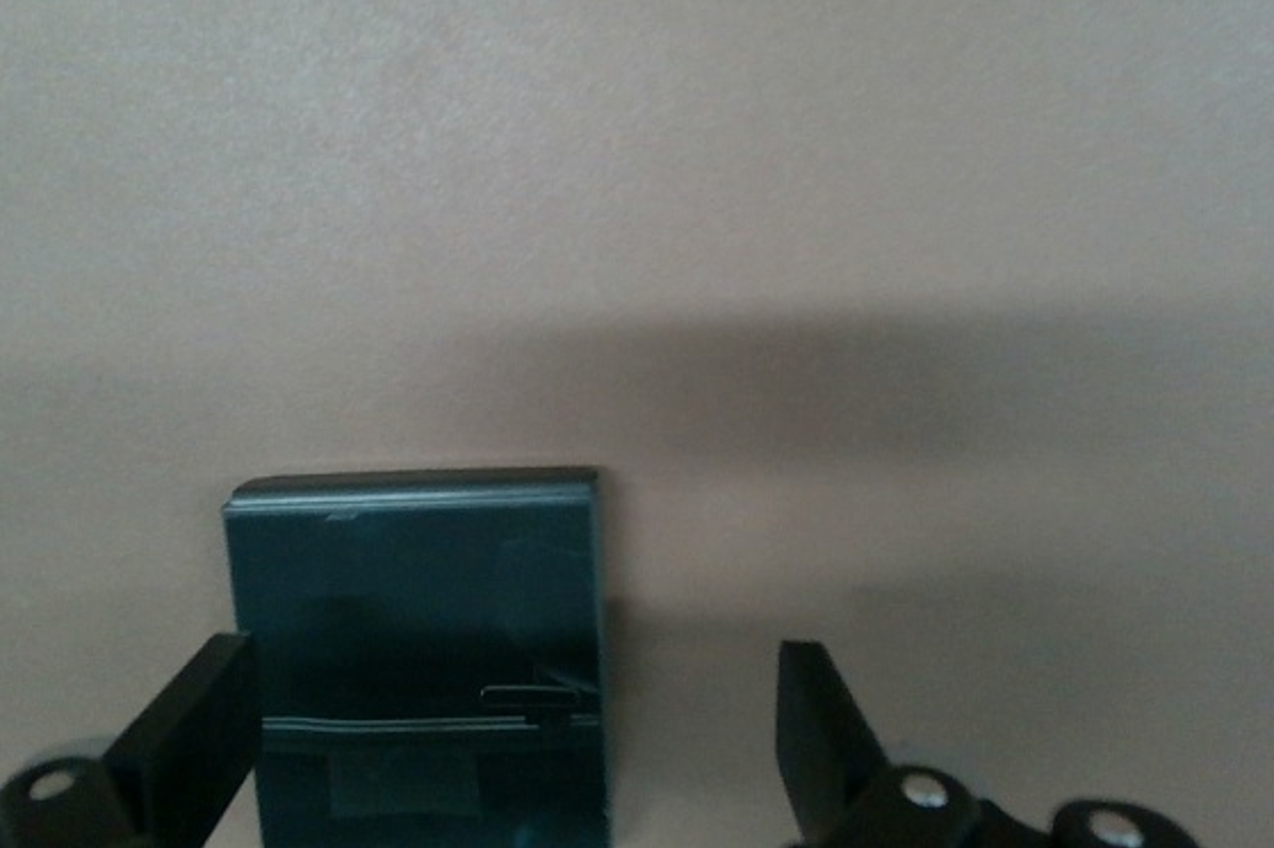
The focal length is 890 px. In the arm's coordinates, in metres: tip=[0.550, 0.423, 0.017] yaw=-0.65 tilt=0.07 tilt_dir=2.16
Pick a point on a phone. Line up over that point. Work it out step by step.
Phone: at (431, 657)
Going straight down, the gripper lands at: (527, 659)
Offset right in the picture ≈ -0.018 m
Offset up in the picture ≈ 0.000 m
Picture right, in the arm's axes = (cos(yaw), sin(yaw)) = (cos(-0.65), sin(-0.65)) = (0.796, -0.605)
Picture up, in the arm's axes = (-sin(yaw), cos(yaw)) = (0.605, 0.796)
Move = offset right · picture right + offset up · picture up = -0.018 · (0.796, -0.605) + 0.000 · (0.605, 0.796) = (-0.014, 0.011) m
New position = tip + move = (0.550, 0.423) + (-0.014, 0.011) = (0.536, 0.434) m
Distance to move = √((-0.014)² + 0.011²) = 0.018 m
Lined up to begin with (within 0.02 m)? 0.018 < 0.02, so yes
